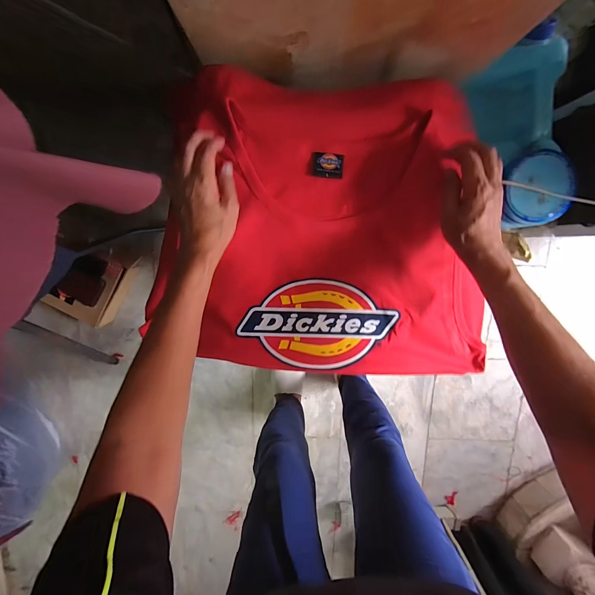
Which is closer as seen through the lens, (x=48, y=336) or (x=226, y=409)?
(x=48, y=336)

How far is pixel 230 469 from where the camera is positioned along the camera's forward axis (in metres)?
1.064

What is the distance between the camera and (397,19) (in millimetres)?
326

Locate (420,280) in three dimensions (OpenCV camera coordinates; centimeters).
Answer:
(17.8, -2.5, 44.4)

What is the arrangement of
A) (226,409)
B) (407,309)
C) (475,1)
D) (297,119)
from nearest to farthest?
(475,1) < (297,119) < (407,309) < (226,409)

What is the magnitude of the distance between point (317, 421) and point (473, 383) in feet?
1.772

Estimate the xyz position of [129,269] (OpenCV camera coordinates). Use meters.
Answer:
(-0.480, -0.081, 0.882)

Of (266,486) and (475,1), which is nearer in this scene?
(475,1)

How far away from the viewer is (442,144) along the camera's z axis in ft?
1.304

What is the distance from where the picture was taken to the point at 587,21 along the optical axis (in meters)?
0.619

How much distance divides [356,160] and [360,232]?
0.306ft

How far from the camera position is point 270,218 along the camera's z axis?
0.424m

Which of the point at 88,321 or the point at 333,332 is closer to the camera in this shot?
the point at 333,332

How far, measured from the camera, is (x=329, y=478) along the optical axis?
1084 mm

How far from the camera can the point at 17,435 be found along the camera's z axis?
2.718ft

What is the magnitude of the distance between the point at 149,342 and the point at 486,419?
114.3 cm

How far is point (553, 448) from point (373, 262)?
0.928 feet

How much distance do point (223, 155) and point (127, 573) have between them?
40.7 centimetres

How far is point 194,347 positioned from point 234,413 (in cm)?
76.6

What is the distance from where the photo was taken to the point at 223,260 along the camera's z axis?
442 millimetres

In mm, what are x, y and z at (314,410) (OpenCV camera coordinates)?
(59, 381, 1036)

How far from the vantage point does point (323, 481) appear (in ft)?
3.594

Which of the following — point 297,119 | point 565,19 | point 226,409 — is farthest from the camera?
point 226,409
